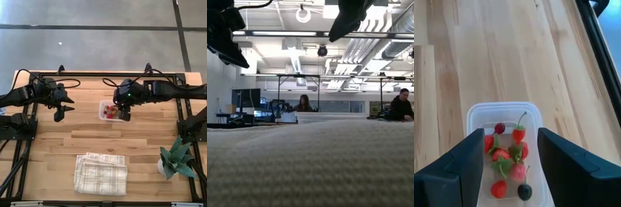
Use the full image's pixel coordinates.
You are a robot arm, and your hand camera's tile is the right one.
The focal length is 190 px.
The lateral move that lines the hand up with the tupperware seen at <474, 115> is 0.050 meters to the left.
